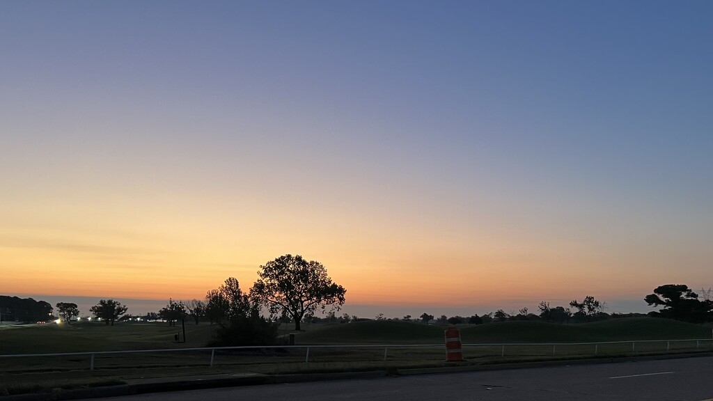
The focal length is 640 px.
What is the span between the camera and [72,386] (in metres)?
15.3

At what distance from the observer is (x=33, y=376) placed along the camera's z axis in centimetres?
2277

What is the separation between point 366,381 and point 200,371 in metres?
5.82

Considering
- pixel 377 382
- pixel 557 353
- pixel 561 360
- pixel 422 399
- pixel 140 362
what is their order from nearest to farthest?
1. pixel 422 399
2. pixel 377 382
3. pixel 561 360
4. pixel 140 362
5. pixel 557 353

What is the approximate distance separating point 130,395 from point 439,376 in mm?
9578

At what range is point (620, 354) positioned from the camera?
3161 cm

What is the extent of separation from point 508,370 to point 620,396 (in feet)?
27.2

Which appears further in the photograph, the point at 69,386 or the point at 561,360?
the point at 561,360

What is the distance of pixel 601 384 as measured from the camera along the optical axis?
1805 cm

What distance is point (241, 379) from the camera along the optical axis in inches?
686

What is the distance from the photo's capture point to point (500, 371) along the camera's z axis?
22.8 m

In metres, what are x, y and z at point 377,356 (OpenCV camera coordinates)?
(1.35, 10.24, 42.19)

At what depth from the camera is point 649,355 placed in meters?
32.0

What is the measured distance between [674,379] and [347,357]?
74.8 ft

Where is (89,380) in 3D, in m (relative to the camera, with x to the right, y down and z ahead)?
(-6.76, 4.56, 16.31)

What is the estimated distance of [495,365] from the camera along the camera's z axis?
23.8 meters

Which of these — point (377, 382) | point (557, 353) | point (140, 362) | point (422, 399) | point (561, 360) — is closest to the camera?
point (422, 399)

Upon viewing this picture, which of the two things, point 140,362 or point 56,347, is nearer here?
point 140,362

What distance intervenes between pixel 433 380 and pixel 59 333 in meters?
57.4

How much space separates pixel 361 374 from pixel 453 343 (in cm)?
656

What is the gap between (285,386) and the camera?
686 inches

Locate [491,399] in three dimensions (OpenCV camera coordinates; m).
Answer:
(3.04, 4.49, 14.55)
